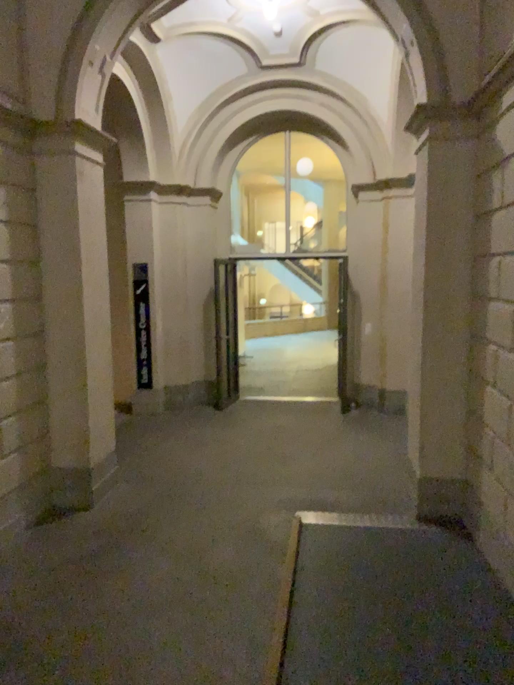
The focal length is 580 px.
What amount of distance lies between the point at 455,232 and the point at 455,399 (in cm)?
124

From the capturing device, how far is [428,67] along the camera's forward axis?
4.25m

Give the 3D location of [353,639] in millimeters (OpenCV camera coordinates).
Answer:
(457, 1435, 2762)

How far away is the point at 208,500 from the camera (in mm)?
4898

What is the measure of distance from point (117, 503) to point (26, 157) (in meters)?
2.83

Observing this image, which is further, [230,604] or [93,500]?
[93,500]

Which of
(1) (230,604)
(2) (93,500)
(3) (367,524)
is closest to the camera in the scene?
(1) (230,604)

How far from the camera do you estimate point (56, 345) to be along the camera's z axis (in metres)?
4.55

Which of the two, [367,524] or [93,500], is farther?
[93,500]

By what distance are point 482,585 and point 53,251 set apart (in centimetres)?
378

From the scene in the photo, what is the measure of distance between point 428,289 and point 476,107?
128 centimetres

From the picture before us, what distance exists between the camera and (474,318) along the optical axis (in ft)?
13.5

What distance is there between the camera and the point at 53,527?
436 cm

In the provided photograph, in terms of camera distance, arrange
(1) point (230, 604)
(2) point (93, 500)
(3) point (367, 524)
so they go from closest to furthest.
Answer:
(1) point (230, 604)
(3) point (367, 524)
(2) point (93, 500)

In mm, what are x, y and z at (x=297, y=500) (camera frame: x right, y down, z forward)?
(333, 1365, 4914)

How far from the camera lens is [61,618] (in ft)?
10.7

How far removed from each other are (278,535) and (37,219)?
9.81ft

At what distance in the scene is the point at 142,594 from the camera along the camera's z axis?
137 inches

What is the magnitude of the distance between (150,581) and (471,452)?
2.38 meters

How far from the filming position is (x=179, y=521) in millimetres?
4477

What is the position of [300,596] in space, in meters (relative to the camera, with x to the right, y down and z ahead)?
(0.23, 1.41, 3.16)

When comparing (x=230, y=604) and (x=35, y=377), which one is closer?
(x=230, y=604)

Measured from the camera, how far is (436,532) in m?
4.20
